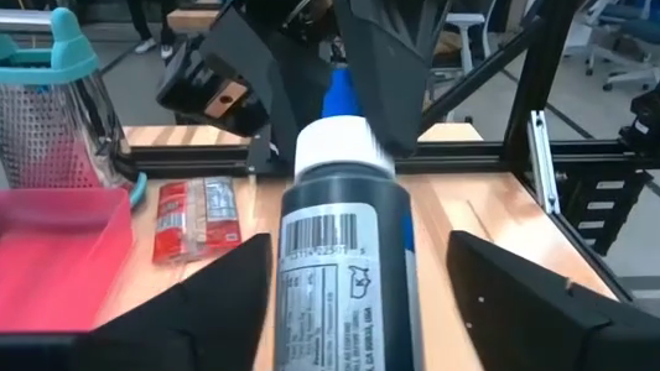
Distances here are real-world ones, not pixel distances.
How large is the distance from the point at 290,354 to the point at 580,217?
78.2cm

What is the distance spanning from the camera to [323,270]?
0.082 m

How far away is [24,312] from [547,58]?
0.708m

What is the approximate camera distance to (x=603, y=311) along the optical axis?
0.211ft

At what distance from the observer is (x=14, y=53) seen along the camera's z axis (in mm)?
451

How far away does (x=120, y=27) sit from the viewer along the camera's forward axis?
4451mm

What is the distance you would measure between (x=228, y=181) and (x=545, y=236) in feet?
1.474

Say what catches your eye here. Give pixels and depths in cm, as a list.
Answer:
- red packet (197,214): 52.9 cm

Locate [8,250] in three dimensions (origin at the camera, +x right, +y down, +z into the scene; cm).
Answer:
(-38.8, 7.8, 47.8)

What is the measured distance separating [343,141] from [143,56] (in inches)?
175.26

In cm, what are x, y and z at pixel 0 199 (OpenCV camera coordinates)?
(-40.1, 1.7, 48.2)

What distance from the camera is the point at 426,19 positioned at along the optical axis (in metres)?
0.132

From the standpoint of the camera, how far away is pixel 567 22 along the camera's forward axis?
20.71 inches

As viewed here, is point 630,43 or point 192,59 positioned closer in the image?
point 192,59

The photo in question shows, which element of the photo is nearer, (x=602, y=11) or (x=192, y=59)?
(x=192, y=59)

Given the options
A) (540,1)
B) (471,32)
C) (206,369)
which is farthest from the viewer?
(471,32)

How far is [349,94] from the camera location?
116 mm

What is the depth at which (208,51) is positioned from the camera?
0.508ft
